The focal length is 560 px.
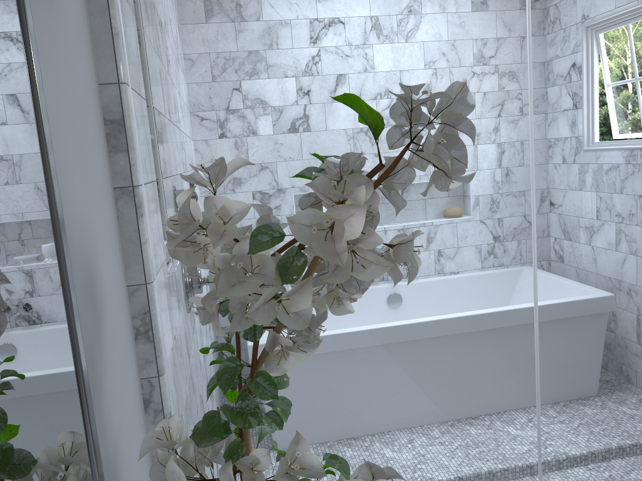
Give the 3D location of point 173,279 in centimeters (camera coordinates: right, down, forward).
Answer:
(-104, 28, 394)

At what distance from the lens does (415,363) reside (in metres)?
3.99

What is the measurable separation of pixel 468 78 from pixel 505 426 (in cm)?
331

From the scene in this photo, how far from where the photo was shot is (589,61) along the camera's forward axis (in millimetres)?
4895

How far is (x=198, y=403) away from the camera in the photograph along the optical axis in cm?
368

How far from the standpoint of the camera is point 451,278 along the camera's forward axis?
480 cm

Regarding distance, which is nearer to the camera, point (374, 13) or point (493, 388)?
point (493, 388)

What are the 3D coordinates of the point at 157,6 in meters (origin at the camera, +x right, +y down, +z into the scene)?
(-1.38, -1.98, 4.71)

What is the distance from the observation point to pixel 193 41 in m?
5.82

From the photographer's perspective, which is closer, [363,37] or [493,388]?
[493,388]

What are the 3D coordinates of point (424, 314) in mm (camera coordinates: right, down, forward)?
(885, 634, 4744)

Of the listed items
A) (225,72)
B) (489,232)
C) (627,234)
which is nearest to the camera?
(627,234)

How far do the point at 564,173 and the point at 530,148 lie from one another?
0.37m

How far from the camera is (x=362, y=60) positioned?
5594 millimetres

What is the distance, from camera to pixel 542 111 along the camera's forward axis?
5.18 metres

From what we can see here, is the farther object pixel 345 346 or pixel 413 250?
pixel 345 346

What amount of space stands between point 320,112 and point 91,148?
4.95 metres

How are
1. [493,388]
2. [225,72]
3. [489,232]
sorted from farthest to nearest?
[225,72] > [489,232] > [493,388]

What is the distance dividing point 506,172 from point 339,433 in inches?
109

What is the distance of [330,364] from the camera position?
13.8 feet

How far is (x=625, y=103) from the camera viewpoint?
4638 mm

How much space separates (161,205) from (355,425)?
2.14 metres

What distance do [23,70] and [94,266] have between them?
32 cm
